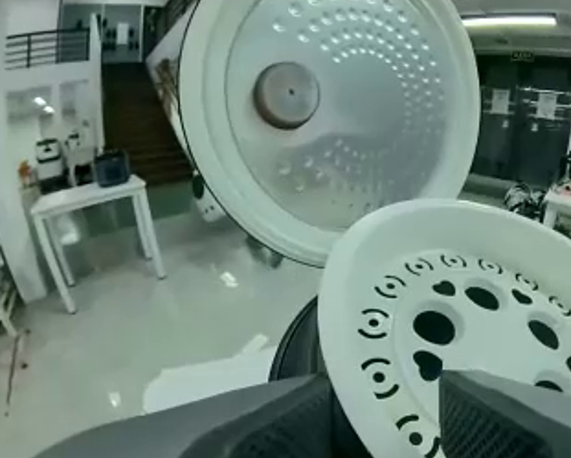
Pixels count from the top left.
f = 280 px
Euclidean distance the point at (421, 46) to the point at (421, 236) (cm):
18.0
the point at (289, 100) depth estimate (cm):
17.5
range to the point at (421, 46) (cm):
19.9
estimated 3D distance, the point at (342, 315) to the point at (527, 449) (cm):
8.3
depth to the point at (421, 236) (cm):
14.2
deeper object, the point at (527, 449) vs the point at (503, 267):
point at (503, 267)
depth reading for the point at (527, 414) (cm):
4.8
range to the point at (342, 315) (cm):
11.2
